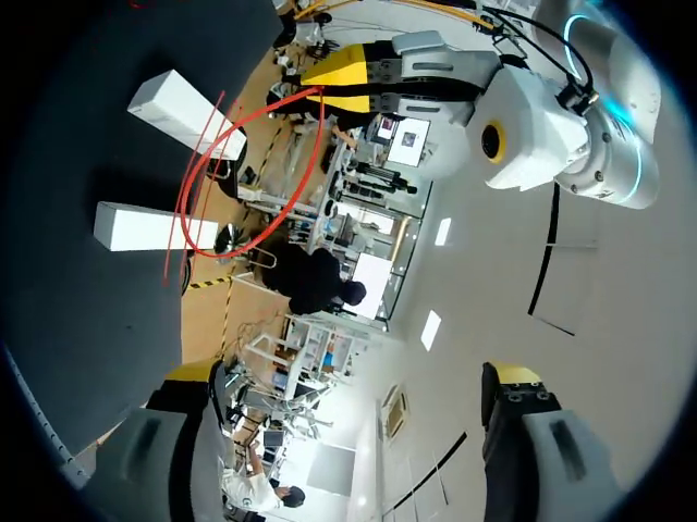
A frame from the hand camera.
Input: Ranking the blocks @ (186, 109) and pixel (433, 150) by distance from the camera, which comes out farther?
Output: Pixel (433, 150) is further.
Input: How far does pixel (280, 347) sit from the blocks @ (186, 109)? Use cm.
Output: About 491.6 cm.
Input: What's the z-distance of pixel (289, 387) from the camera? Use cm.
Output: The camera is 286.0 cm from pixel (289, 387).
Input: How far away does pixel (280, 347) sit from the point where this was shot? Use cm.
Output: Estimated at 452.6 cm.
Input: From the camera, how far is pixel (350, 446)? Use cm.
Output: Pixel (350, 446) sits about 482.3 cm away.
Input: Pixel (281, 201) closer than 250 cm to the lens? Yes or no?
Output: Yes.
